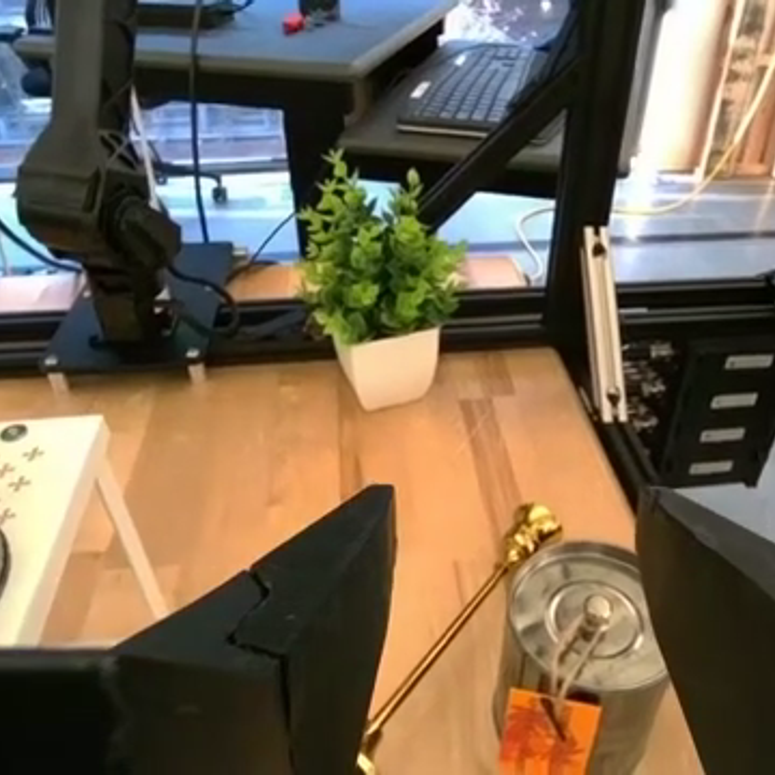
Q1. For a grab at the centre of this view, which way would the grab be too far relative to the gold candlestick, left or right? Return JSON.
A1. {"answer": "left"}

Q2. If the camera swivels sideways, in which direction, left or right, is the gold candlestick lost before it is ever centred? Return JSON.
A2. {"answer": "left"}

